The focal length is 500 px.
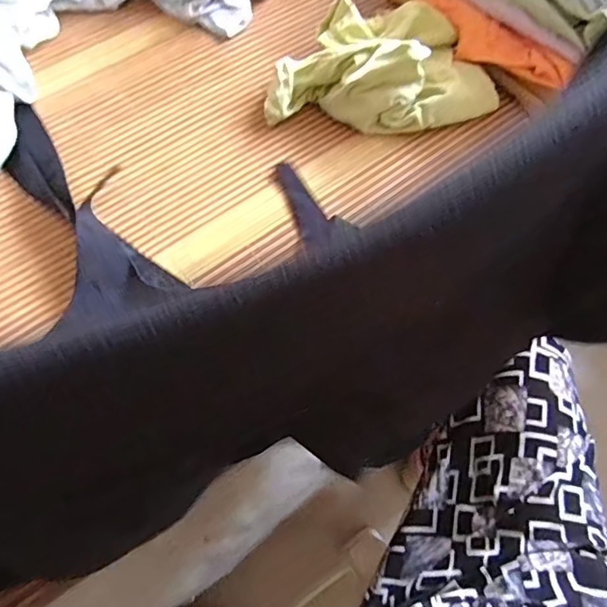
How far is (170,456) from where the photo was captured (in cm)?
42.2

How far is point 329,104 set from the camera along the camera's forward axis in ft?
1.784

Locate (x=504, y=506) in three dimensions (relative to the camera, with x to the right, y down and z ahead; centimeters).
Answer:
(18.1, 18.4, 44.2)

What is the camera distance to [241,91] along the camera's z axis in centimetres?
56.1

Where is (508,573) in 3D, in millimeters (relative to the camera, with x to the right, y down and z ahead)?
(172, 228, 409)

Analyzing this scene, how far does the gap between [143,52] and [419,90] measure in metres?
0.330

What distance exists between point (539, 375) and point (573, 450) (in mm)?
78

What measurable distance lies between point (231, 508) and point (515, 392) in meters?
0.294

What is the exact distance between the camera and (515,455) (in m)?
0.462

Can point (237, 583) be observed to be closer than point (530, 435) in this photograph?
No

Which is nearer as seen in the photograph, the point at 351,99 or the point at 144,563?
the point at 144,563

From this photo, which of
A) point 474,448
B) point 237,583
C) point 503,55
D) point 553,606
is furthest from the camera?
point 237,583

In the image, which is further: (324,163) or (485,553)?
(324,163)

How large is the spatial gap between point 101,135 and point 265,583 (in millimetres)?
722

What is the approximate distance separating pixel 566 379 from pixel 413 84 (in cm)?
34.0

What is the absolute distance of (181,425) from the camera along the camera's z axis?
427mm

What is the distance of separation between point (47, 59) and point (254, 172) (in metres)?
0.299

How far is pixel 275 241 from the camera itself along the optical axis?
489 millimetres

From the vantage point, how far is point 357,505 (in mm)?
912

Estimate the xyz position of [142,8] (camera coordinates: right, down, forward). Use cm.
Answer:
(-20.2, -36.7, 63.8)

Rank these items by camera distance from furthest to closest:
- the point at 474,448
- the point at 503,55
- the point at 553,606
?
the point at 503,55, the point at 474,448, the point at 553,606

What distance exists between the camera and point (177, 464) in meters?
0.424

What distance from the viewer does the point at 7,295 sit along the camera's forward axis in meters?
0.453
